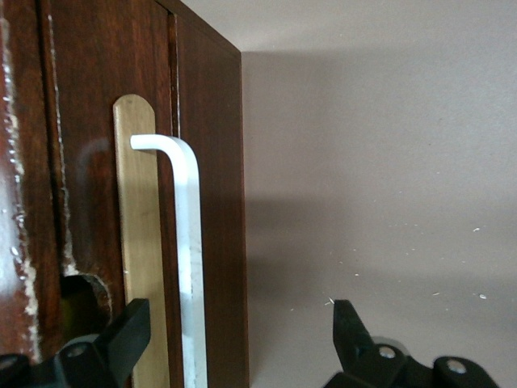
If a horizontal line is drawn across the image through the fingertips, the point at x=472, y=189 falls above it.
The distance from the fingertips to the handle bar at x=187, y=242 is 5 centimetres.
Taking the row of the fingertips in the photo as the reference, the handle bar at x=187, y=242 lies above it.
